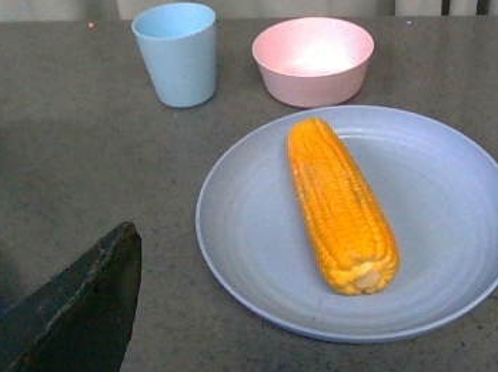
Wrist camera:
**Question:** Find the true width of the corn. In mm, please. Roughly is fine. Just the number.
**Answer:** 47

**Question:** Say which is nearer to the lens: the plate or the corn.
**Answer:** corn

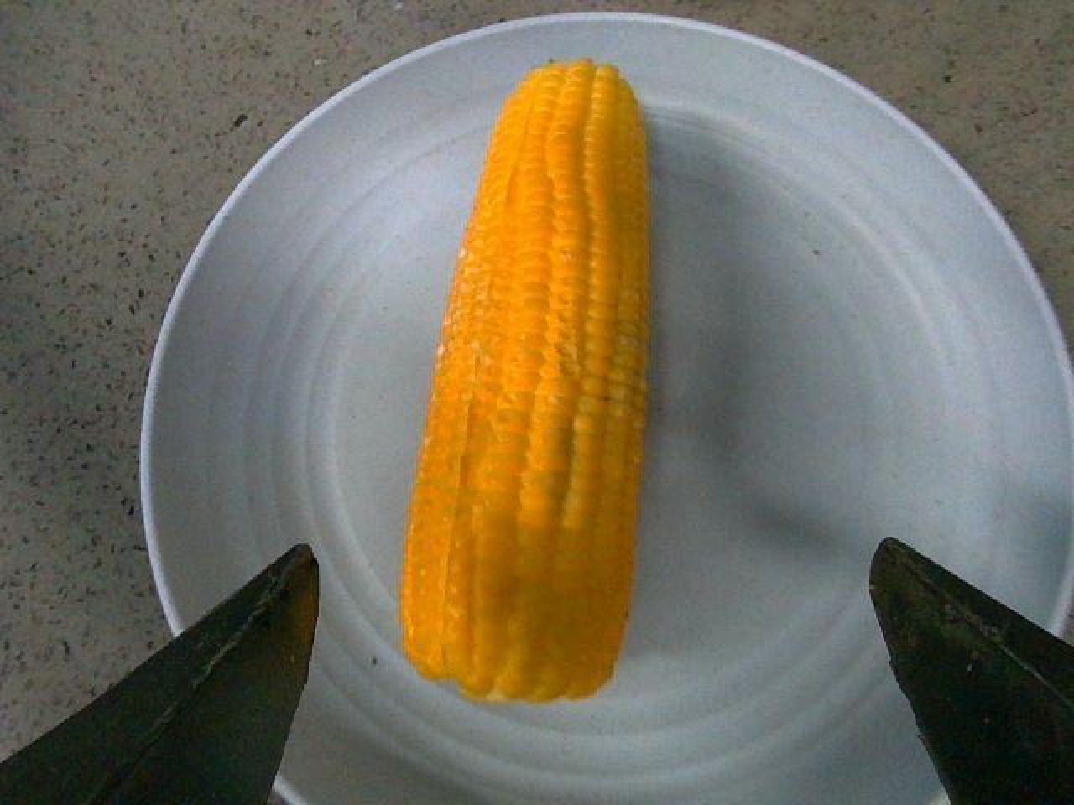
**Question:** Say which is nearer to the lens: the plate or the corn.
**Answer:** corn

